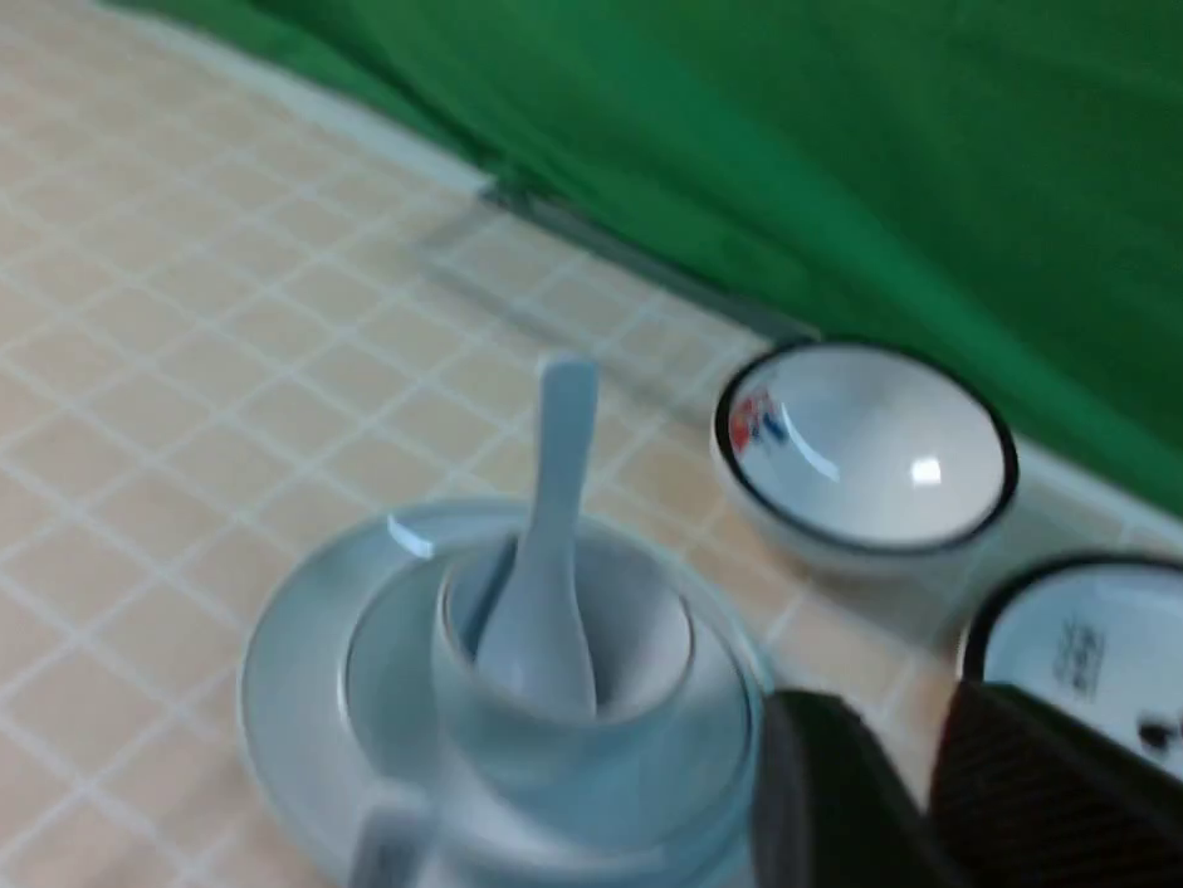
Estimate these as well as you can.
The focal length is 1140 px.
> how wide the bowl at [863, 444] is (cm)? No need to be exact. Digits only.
12
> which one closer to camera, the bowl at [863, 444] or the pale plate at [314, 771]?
pale plate
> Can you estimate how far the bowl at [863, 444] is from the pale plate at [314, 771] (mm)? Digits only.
259
